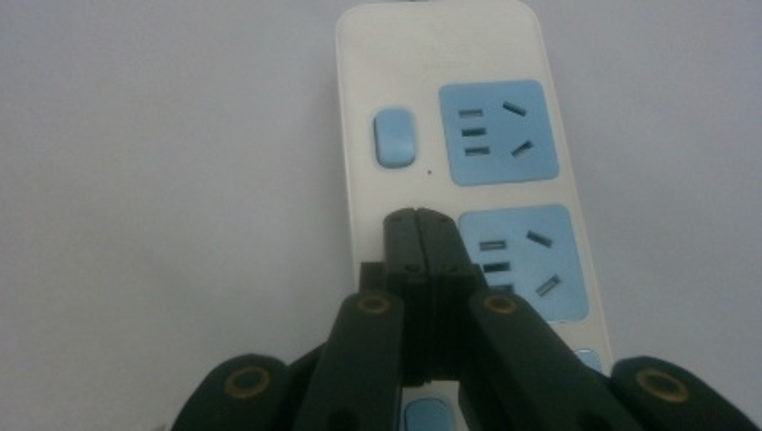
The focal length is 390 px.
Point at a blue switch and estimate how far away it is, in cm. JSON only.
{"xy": [396, 137], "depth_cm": 12.0}
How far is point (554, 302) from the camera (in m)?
0.111
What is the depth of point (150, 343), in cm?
13.1
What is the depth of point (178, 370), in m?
0.130
